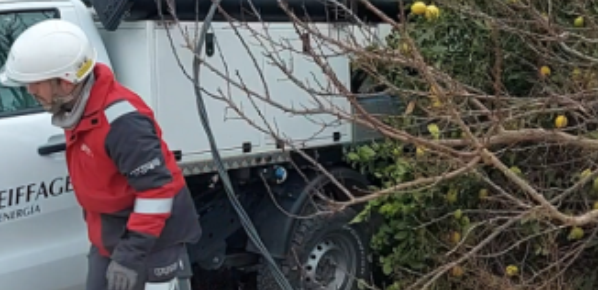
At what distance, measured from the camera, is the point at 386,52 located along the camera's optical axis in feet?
11.2

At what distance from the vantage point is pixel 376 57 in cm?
326

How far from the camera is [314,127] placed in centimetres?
561

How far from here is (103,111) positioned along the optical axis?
3.86 metres

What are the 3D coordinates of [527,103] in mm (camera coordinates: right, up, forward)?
(838, 151, 3546)

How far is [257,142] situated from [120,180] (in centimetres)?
142

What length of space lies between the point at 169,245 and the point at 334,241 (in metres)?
2.03

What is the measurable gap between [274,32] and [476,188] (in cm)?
142

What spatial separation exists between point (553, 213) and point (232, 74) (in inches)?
99.9

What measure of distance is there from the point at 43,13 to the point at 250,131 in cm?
120

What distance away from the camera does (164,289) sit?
3.94 m

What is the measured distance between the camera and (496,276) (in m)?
5.19

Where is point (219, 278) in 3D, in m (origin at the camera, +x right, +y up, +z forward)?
(-0.55, -0.92, 6.85)

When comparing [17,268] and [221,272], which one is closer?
[17,268]

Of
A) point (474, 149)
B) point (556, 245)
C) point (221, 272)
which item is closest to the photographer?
point (474, 149)

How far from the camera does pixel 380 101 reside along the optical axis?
5797 millimetres

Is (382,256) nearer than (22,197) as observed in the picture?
No

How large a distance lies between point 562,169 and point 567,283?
0.66 metres

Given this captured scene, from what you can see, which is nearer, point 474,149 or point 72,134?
point 474,149

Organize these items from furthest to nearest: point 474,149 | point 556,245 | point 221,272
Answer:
point 221,272 > point 556,245 > point 474,149

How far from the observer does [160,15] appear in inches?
183

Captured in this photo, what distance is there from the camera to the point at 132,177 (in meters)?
3.77

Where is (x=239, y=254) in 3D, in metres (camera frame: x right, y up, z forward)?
(-0.34, -0.63, 5.69)
